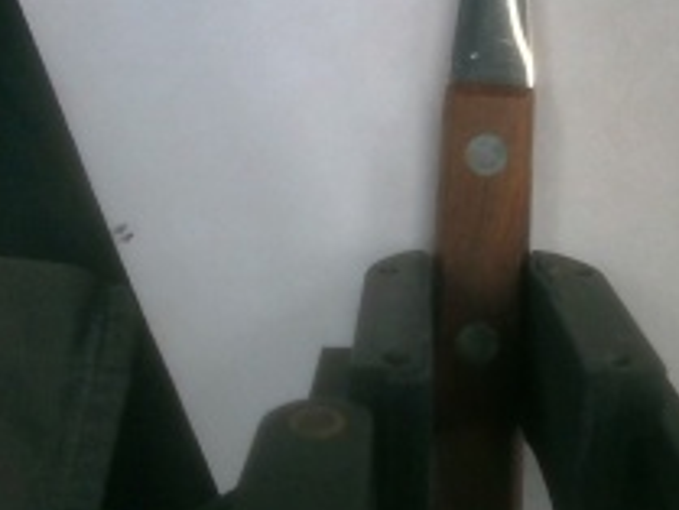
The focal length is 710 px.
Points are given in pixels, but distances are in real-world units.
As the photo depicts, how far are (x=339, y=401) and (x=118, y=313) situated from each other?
13.1cm

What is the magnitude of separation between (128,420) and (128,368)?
0.042 ft

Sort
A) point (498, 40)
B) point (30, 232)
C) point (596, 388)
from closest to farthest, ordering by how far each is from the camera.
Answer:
point (596, 388) → point (498, 40) → point (30, 232)

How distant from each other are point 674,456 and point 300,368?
0.062 metres

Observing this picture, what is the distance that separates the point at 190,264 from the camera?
0.373 feet

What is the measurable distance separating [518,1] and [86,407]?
14.0 centimetres

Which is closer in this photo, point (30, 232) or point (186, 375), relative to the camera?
point (186, 375)

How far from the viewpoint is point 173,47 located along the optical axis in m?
0.114

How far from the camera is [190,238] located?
0.114m

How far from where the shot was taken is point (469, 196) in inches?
3.42

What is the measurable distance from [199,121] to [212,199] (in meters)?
0.012

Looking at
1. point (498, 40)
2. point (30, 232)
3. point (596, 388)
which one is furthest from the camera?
point (30, 232)

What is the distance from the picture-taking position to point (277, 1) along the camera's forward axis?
0.112 m

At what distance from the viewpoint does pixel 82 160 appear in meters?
0.116

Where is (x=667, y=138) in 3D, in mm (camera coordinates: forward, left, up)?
(105, -51, 18)

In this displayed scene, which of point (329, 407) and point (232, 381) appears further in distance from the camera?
point (232, 381)

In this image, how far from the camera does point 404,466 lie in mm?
69

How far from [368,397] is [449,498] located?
25 millimetres

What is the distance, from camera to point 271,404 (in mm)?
112

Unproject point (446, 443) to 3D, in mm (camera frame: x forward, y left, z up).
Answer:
(86, -13, -23)

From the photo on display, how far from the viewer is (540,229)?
3.89 inches

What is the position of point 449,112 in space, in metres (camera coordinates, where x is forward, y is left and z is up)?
(0.092, -0.015, 0.019)

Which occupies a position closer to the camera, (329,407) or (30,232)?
(329,407)
